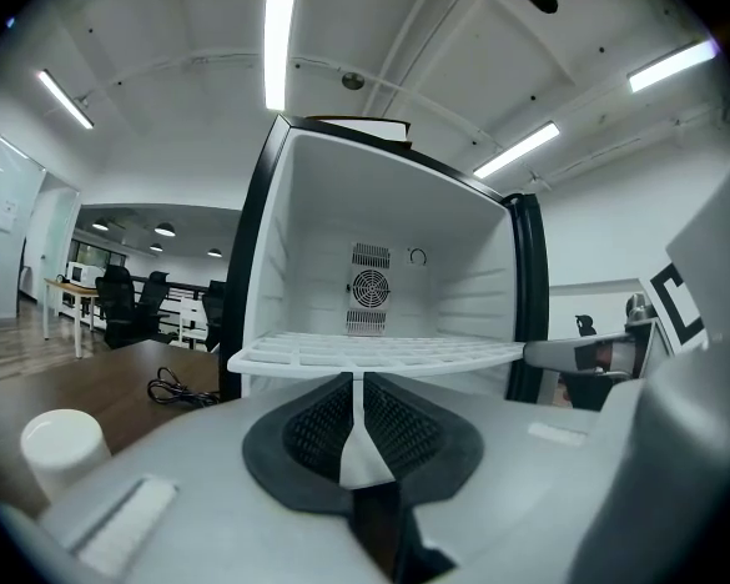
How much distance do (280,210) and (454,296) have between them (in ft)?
1.199

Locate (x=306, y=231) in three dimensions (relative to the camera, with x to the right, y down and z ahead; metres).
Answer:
(-0.117, -0.121, 0.353)

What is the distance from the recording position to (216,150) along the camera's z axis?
171.8 centimetres

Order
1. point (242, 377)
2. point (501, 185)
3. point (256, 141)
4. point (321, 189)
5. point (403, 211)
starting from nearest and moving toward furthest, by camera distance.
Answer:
point (242, 377) < point (321, 189) < point (403, 211) < point (256, 141) < point (501, 185)

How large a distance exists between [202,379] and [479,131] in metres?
3.103

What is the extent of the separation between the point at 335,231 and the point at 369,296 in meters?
0.155

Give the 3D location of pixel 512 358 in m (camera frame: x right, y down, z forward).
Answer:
(0.150, 0.069, 0.160)

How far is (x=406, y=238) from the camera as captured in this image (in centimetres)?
41.2

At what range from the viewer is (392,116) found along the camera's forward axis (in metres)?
1.746

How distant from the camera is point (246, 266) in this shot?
5.64 inches

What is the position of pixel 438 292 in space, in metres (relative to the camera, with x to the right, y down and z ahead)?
(0.176, 0.002, 0.434)

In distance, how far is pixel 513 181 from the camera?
218.1 centimetres

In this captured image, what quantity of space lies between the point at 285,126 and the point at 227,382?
0.876ft

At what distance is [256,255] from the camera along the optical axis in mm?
147

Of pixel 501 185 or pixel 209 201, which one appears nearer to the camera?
pixel 209 201

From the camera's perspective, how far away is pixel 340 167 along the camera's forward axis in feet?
0.705

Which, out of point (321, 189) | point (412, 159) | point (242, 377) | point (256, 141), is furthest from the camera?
point (256, 141)

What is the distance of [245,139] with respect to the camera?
1707mm

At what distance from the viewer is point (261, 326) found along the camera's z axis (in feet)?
0.551

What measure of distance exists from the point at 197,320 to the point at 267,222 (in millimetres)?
2255

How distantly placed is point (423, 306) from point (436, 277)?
7.6 cm

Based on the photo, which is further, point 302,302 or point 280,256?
point 302,302

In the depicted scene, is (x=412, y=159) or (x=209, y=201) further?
(x=209, y=201)
